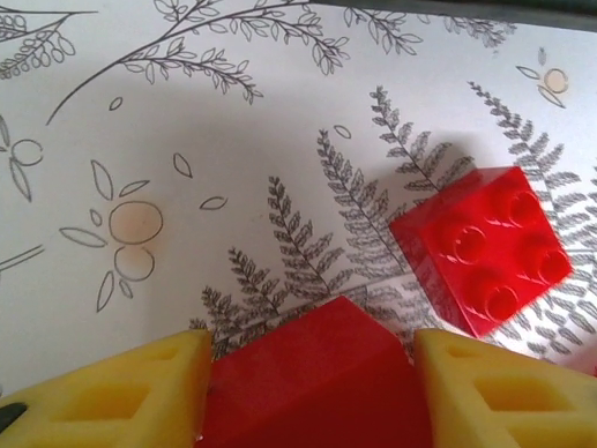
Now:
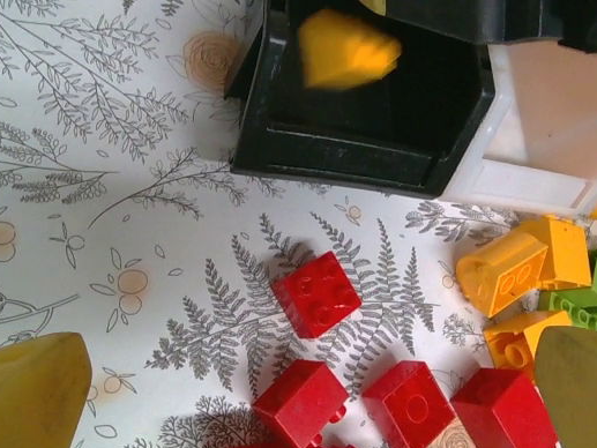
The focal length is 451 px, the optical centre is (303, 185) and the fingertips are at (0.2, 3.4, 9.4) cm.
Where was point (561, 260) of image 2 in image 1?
out of view
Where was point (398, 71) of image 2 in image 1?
out of view
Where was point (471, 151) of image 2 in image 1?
out of view
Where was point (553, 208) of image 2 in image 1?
out of view
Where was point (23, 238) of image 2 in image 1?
out of view
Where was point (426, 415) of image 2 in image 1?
out of view
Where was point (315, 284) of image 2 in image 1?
[485, 238]
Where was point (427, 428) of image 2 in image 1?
out of view
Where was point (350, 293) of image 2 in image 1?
[553, 256]
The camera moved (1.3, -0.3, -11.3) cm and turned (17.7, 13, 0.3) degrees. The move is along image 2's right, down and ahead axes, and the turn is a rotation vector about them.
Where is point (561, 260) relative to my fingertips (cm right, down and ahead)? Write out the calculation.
Match in image 1: out of view, so can't triangulate
Depth ≈ 27.3 cm
Right of the camera ≈ 15.8 cm
Down from the camera ≈ 4.6 cm
Offset = (right, down, depth) - fingertips = (15.8, 4.6, 27.3) - (0.2, 3.4, 9.4) = (15.6, 1.2, 17.9) cm
Between the fingers? no
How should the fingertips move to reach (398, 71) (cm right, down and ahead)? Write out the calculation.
Match in image 1: out of view, so can't triangulate
Depth ≈ 28.7 cm
Right of the camera = (x - centre x) * depth / focal length = (398 - 303) * 28.7 / 451 = 6.0 cm
Down from the camera = (y - centre y) * depth / focal length = (71 - 185) * 28.7 / 451 = -7.3 cm
Offset = (right, down, depth) - fingertips = (6.0, -7.3, 28.7) - (0.2, 3.4, 9.4) = (5.8, -10.7, 19.3) cm
Between the fingers? no
